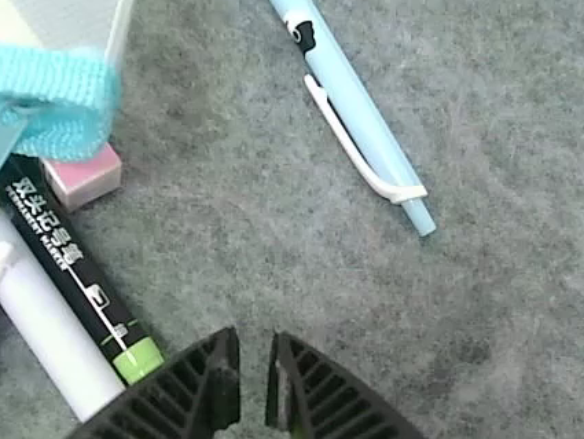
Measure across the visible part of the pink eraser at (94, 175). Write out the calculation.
Real span ≈ 1.8 cm
Edge pixels: (51, 188), (119, 168)
Span in pixels = √((119 - 51)² + (188 - 168)²) = 71 px
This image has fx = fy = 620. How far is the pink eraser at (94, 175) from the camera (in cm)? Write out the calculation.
Distance from the camera = focal length × real span / span in pixels = 620 × 1.8 / 71 = 15.7 cm
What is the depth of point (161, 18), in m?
0.19
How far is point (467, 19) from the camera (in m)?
0.22
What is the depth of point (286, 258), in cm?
17.6
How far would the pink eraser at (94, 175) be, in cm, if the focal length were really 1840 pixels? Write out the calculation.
Distance from the camera = focal length × real span / span in pixels = 1840 × 1.8 / 71 = 46.6 cm
